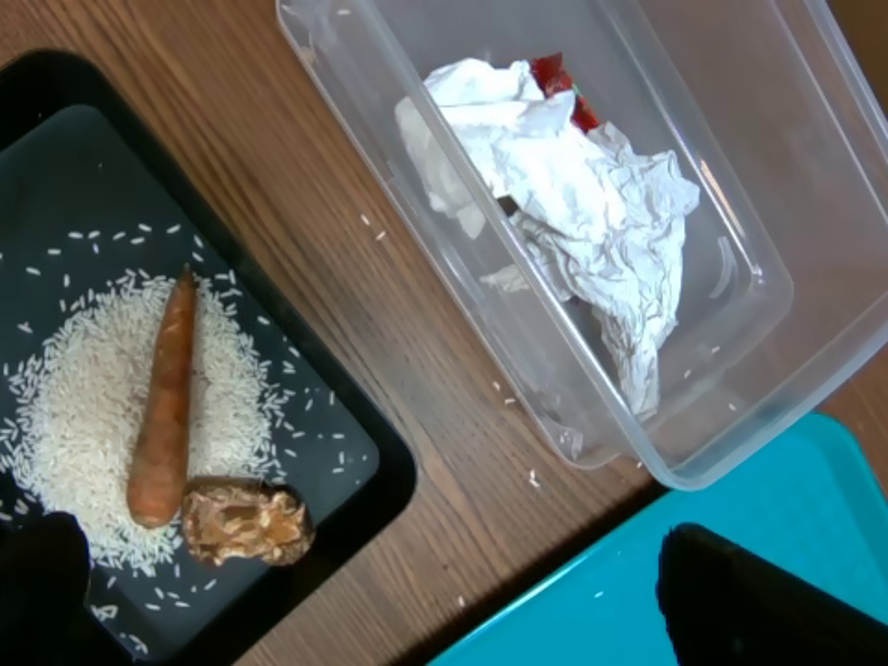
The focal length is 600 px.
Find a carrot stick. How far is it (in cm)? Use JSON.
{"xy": [165, 396], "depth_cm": 28.7}
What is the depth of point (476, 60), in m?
0.31
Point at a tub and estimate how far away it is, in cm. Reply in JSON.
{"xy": [726, 232], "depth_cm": 36.9}
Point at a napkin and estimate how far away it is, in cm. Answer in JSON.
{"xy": [578, 185], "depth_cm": 29.9}
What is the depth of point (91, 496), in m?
0.30
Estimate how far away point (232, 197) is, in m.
0.32
